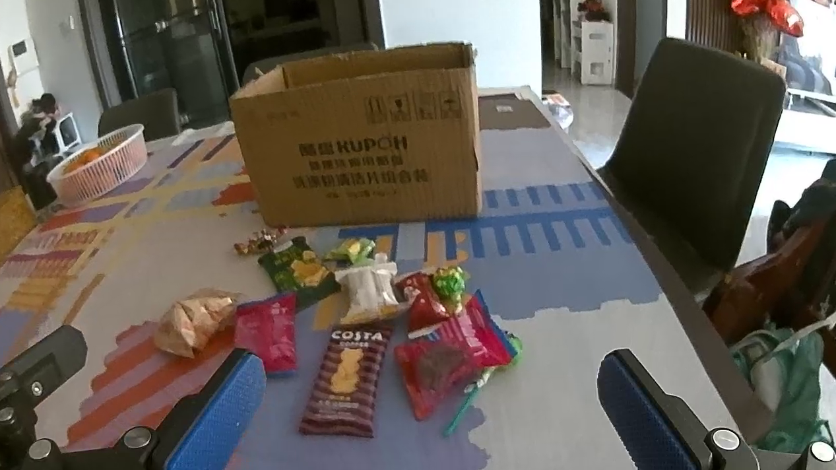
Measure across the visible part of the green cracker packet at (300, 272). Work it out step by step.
Physical size ≈ 4.7 cm
Endpoints: (276, 289), (320, 259)
Size in pixels = sqrt((320 - 276)^2 + (289 - 259)^2) = 53 px
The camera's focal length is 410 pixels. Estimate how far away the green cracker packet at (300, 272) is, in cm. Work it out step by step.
Distance from the camera = focal length * physical size / size in pixels = 410 * 4.7 / 53 = 36.4 cm
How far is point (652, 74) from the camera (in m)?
0.735
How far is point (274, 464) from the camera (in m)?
0.202
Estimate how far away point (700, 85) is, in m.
0.613
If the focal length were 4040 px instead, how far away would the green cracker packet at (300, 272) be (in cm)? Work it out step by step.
Distance from the camera = focal length * physical size / size in pixels = 4040 * 4.7 / 53 = 358.3 cm
